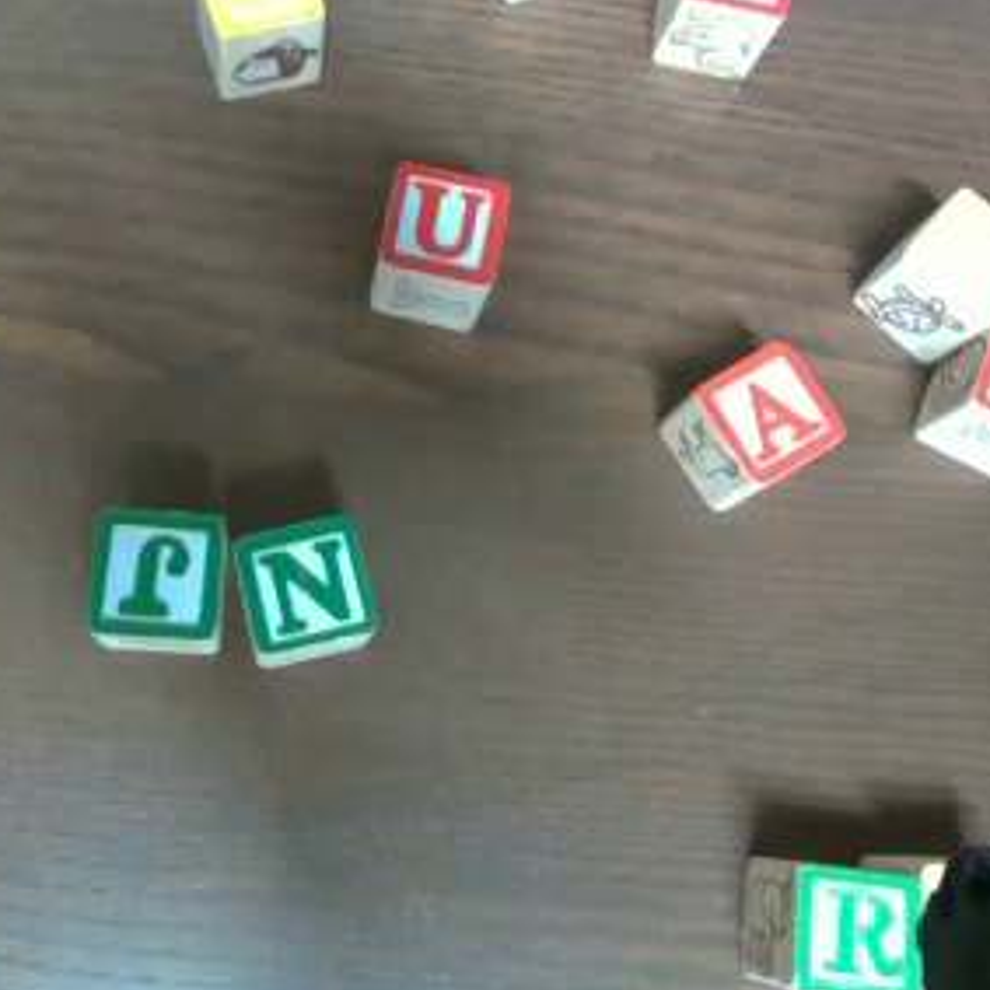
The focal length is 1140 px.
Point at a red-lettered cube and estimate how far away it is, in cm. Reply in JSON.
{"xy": [750, 428], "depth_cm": 28.5}
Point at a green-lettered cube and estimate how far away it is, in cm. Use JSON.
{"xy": [159, 547], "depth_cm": 26.8}
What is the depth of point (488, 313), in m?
0.320
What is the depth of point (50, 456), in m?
0.301
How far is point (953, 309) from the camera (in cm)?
30.1
